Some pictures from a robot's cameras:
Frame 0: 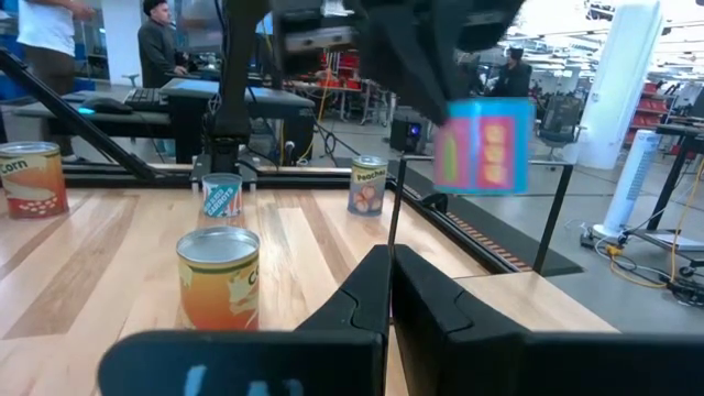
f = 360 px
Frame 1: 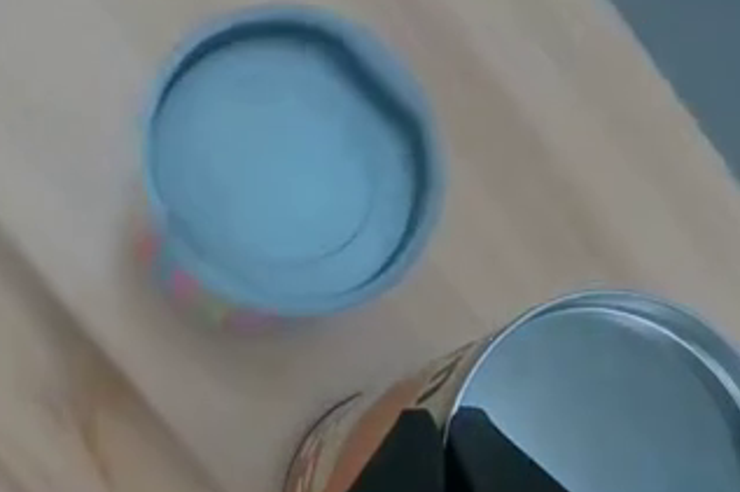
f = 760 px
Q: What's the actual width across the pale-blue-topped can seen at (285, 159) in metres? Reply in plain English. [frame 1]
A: Approximately 0.061 m.
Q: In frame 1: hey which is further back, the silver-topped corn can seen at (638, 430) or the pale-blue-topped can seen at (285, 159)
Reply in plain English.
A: The pale-blue-topped can is further away.
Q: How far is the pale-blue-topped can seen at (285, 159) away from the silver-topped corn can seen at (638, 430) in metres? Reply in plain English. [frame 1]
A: It's about 0.084 m.
